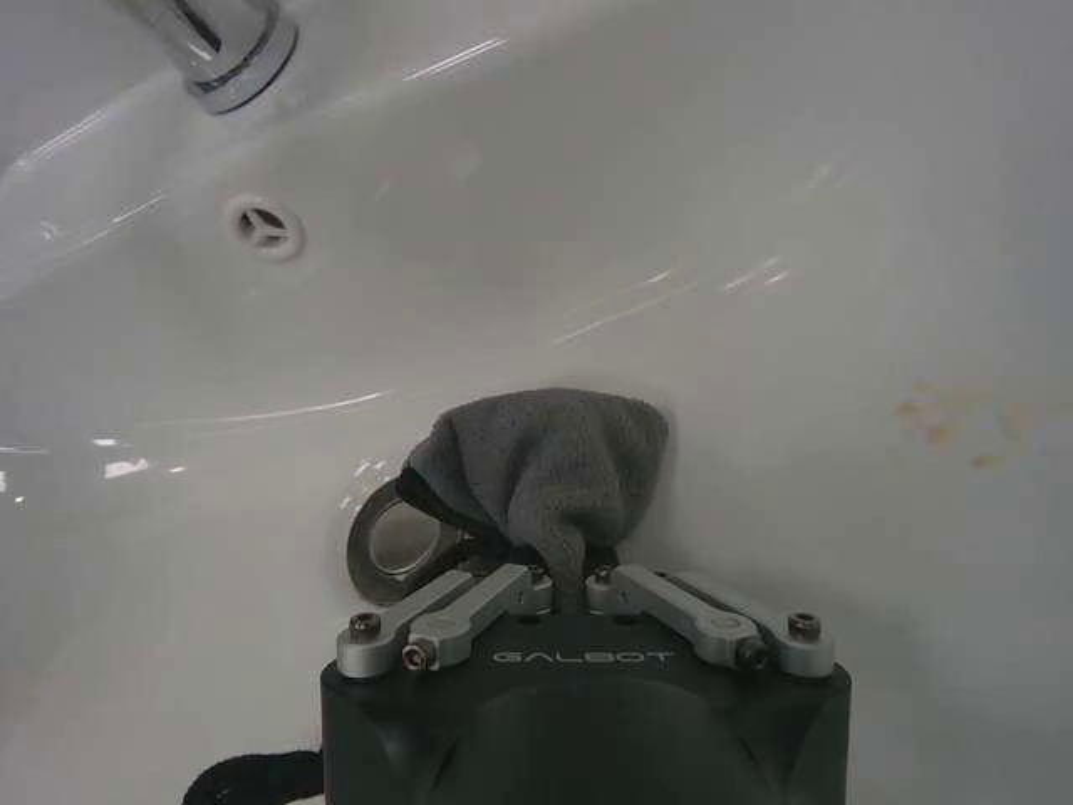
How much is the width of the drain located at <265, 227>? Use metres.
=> Just about 0.031 metres.
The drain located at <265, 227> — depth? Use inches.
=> 10.0 inches from the camera.
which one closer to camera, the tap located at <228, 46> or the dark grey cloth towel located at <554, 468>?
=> It's the dark grey cloth towel.
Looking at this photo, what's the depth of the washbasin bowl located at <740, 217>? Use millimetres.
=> I'd say 216 millimetres.
